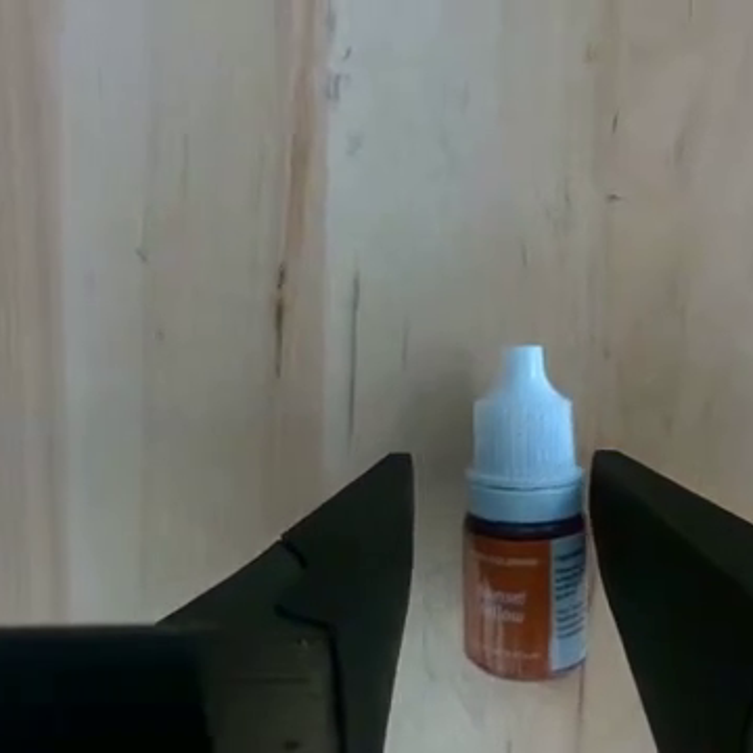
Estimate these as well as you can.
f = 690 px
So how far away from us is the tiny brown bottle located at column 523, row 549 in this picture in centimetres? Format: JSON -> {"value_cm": 9.5}
